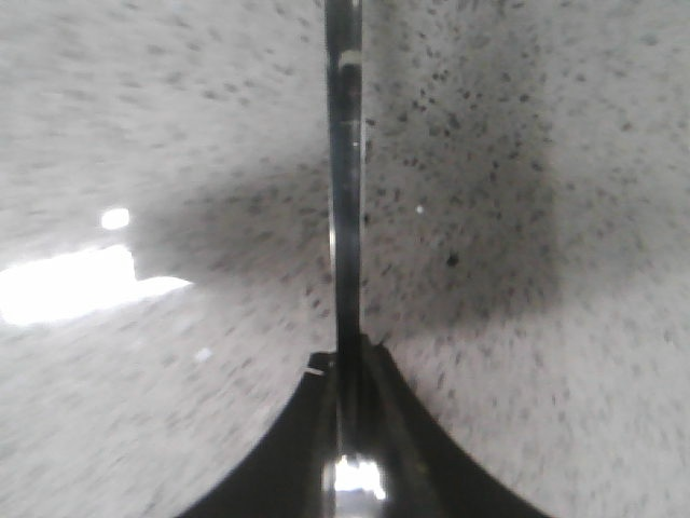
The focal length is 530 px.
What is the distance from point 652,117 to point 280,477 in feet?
0.43

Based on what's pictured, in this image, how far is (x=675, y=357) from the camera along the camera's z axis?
6.38 inches

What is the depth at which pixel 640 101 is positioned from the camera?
5.48 inches

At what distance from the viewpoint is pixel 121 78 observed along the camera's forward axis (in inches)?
4.93

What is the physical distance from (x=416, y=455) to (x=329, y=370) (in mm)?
31

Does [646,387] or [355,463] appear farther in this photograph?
[646,387]

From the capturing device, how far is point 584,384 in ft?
0.53

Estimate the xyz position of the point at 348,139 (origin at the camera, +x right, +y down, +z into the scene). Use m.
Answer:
(0.001, -0.022, 0.112)

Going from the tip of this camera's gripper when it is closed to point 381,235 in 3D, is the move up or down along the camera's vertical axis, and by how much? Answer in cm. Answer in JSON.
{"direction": "up", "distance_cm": 3.5}

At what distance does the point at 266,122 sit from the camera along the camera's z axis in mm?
131

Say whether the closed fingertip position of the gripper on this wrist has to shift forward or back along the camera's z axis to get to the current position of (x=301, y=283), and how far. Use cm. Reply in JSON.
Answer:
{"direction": "forward", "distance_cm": 2.8}

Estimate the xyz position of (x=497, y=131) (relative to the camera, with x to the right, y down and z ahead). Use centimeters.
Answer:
(4.0, -3.0, 13.8)

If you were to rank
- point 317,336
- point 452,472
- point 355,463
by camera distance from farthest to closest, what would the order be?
1. point 317,336
2. point 355,463
3. point 452,472

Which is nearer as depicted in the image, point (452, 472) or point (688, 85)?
point (452, 472)

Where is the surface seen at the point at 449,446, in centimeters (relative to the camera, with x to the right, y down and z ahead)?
(1.5, 2.9, 7.6)

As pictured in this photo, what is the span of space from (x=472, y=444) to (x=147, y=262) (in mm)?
109

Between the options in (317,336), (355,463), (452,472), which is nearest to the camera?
(452,472)

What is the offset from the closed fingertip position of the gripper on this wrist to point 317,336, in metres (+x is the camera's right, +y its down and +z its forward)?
(-0.010, -0.007, 0.033)

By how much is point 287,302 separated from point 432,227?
0.147ft

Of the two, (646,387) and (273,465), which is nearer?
(273,465)

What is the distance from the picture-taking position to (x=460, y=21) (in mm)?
129

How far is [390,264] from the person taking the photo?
14.5 cm

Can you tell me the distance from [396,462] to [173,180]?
0.09 m

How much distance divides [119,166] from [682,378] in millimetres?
173

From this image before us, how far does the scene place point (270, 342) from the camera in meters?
0.15

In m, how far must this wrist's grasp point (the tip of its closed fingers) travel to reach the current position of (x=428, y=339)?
0.04

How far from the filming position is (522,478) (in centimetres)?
16.8
